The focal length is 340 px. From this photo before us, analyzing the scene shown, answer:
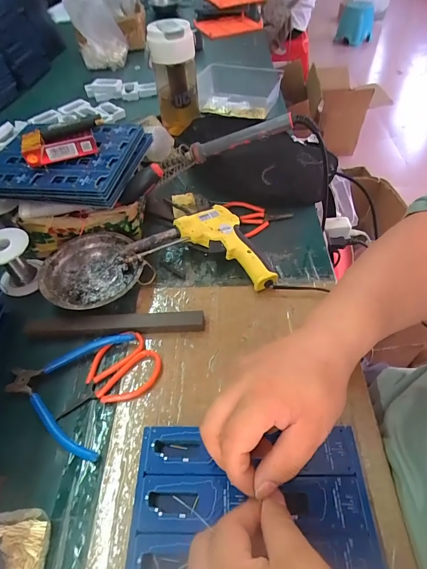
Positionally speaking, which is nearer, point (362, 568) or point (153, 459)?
point (362, 568)

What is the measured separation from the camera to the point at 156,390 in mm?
359

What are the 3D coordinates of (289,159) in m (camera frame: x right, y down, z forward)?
(0.122, -0.201, 0.540)

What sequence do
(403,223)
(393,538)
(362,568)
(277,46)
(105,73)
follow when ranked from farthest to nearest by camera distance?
(277,46)
(105,73)
(403,223)
(393,538)
(362,568)

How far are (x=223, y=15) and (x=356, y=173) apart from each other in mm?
674

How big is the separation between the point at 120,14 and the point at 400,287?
48.56 inches

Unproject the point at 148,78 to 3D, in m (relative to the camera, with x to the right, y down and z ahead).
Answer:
(-0.173, -0.548, 0.893)

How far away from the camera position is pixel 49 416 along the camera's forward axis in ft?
1.111

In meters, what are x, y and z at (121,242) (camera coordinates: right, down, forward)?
(-0.127, -0.058, 0.463)

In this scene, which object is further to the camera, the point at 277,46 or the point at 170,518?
the point at 277,46

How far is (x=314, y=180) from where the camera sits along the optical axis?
1.753ft

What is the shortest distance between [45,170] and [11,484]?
35.7cm

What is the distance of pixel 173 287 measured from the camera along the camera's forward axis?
0.445m

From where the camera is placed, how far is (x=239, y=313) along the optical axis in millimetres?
415

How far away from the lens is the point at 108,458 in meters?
0.322

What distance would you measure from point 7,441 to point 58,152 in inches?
13.28

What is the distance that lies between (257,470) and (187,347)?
184mm

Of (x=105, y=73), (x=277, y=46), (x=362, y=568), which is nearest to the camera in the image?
(x=362, y=568)

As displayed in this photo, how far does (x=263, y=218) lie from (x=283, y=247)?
0.061 metres

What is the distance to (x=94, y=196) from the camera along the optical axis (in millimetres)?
410

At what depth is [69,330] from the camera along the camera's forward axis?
15.94 inches

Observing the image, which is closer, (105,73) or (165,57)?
(165,57)

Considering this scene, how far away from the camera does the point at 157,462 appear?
299 mm
